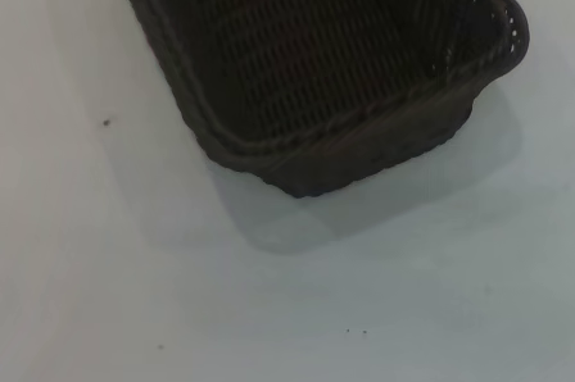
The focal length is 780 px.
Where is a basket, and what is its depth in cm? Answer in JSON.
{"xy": [329, 44], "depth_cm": 54.2}
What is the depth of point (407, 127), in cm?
45.3
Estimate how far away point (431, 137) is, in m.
0.50
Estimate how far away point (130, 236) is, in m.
0.49
